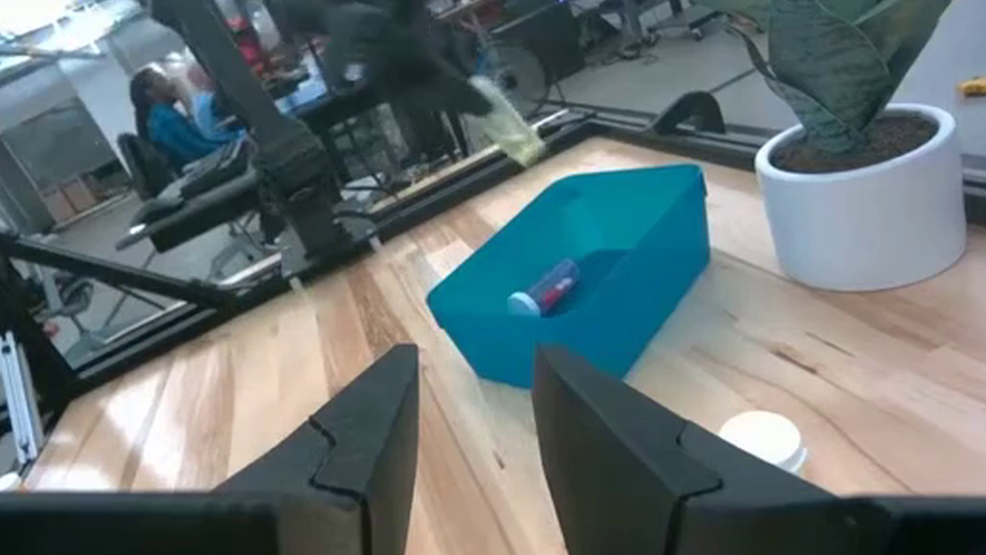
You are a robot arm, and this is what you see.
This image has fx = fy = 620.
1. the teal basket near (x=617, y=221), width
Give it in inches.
~7.6 in
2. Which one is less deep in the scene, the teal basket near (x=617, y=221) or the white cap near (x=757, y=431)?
The white cap
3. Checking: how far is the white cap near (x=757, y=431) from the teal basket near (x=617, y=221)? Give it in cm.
~27.9 cm
